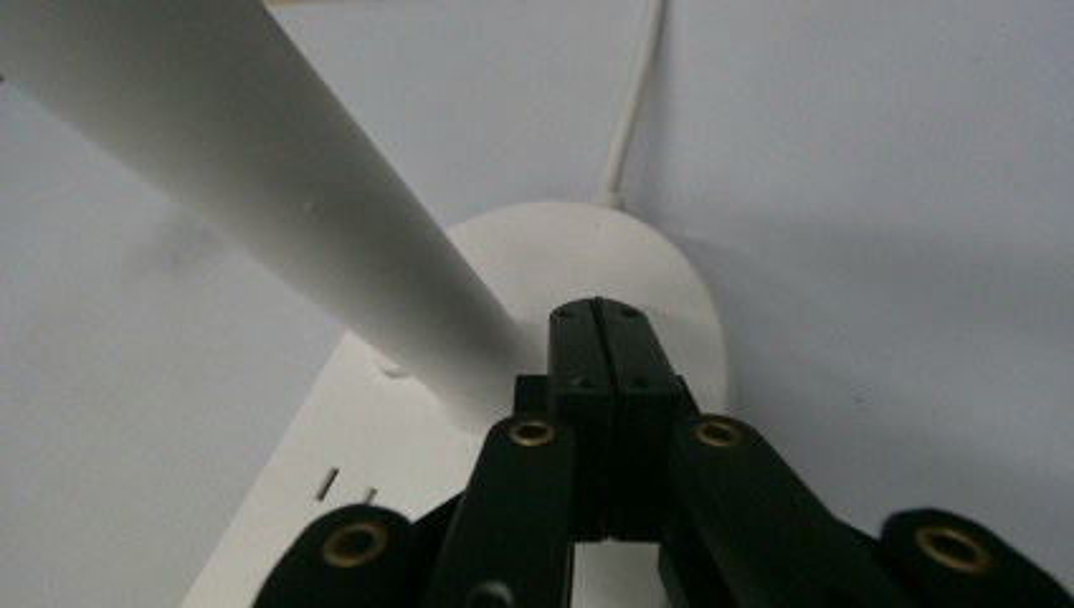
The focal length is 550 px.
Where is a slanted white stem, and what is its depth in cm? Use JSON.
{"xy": [302, 216], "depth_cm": 6.5}
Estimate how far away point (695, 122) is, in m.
0.179
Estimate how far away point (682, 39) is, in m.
0.199
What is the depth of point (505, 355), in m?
0.088
